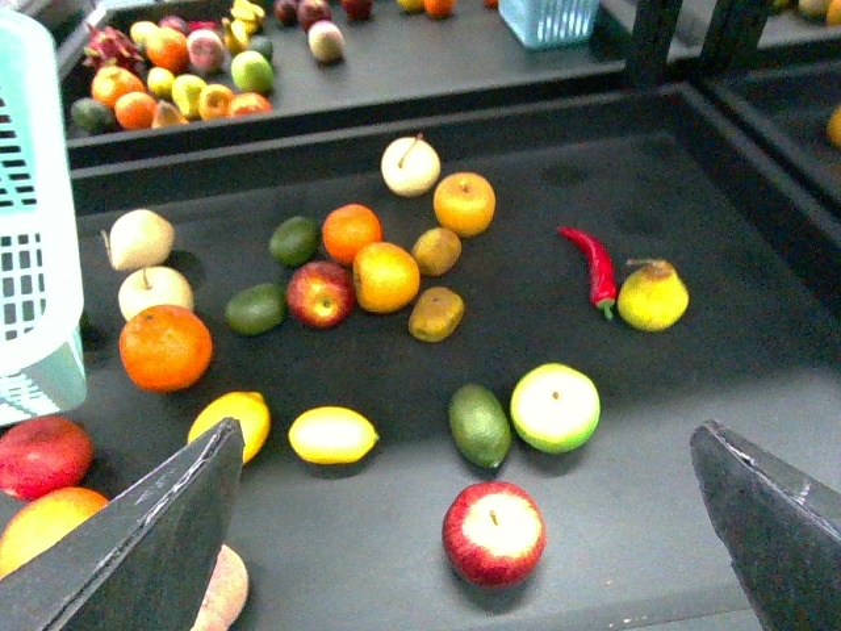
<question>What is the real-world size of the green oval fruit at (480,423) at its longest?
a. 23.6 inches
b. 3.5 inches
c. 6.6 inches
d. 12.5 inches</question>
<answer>b</answer>
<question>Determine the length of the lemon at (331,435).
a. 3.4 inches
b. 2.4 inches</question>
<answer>a</answer>
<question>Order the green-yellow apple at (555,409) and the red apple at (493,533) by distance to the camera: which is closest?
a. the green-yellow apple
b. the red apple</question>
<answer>b</answer>
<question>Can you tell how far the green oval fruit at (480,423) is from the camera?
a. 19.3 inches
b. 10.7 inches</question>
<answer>a</answer>
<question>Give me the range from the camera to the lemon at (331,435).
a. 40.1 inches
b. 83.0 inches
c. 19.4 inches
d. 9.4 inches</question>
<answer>c</answer>
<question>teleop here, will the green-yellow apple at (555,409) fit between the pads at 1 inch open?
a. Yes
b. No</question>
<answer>b</answer>
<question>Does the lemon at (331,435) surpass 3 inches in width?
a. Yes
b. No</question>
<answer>b</answer>
